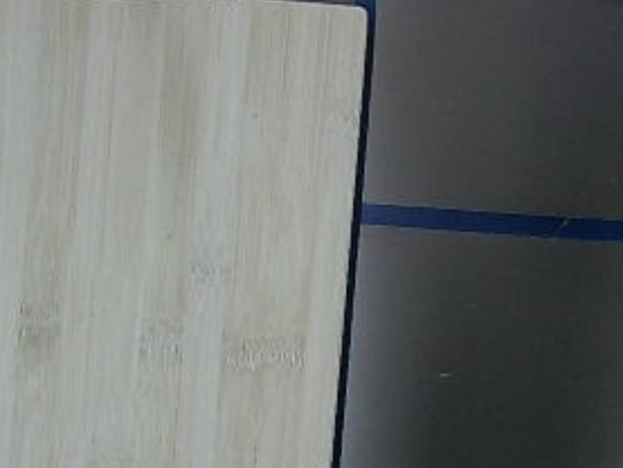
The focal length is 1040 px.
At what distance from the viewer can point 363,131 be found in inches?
19.23

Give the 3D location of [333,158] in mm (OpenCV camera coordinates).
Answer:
(10, -35, 482)

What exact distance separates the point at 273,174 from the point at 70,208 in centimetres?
9.6

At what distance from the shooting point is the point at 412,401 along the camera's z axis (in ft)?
1.628

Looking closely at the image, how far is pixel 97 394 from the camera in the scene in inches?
19.44

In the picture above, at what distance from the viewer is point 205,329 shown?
1.606ft

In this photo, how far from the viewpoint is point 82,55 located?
0.485 m

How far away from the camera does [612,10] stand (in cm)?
47.7

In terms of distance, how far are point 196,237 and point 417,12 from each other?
146mm

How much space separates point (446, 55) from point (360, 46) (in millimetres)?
40

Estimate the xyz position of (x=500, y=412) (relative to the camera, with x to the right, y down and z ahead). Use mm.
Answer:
(90, 85, 494)

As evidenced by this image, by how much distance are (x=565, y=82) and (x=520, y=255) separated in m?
0.083

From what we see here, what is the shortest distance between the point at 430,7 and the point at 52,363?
0.242 metres

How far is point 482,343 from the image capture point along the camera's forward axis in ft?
1.613

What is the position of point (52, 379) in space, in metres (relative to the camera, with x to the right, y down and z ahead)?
(-0.122, 0.068, 0.494)

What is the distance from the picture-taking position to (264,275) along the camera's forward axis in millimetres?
487

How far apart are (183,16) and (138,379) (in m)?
0.170

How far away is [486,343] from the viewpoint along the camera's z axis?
0.492 meters
